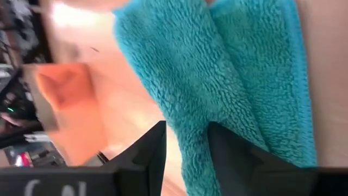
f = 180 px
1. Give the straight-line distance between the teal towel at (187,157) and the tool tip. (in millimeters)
Estimated at 19 millimeters.
